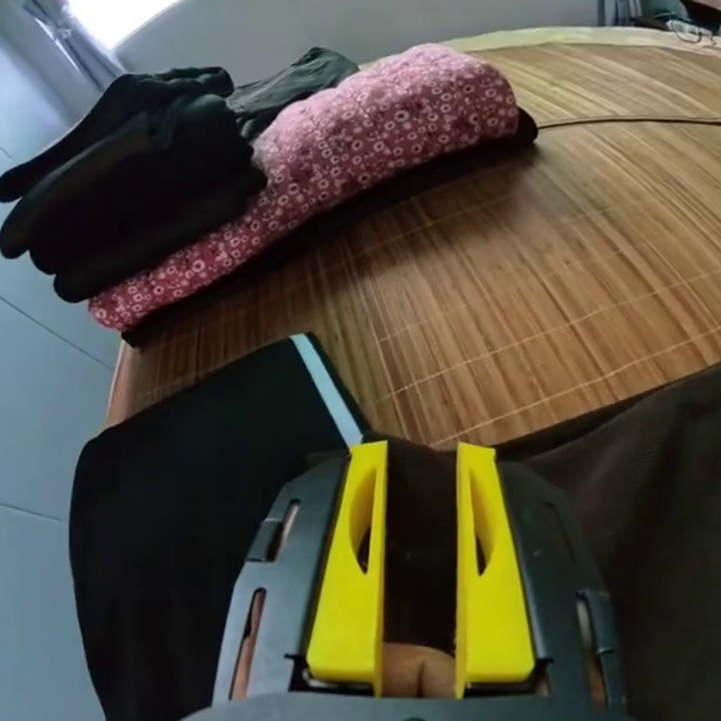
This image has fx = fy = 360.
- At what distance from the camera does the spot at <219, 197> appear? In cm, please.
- 36.1 cm
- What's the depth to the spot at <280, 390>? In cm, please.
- 24.6 cm
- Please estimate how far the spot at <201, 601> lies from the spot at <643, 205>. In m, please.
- 0.520 m
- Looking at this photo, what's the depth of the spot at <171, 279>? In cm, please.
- 39.3 cm
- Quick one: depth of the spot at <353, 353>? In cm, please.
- 32.0 cm
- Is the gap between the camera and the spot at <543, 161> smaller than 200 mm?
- nope
